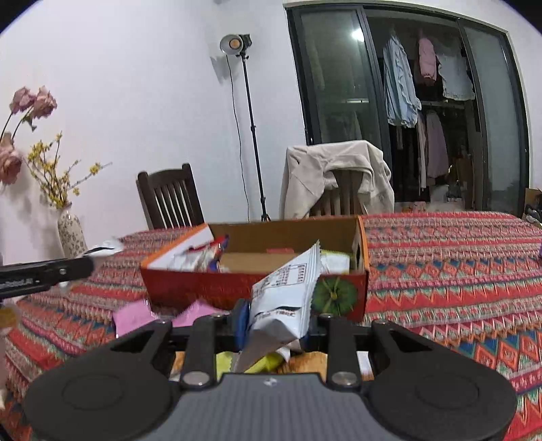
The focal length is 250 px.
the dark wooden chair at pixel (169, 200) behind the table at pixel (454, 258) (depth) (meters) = 0.73
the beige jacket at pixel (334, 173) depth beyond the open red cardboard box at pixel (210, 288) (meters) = 0.88
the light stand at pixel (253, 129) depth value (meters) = 1.76
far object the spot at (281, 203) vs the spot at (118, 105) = spot at (281, 203)
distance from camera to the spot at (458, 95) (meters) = 1.91
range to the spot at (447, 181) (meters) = 2.99
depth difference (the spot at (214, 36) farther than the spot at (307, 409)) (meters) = 1.44
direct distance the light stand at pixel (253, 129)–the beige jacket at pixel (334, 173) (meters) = 0.89
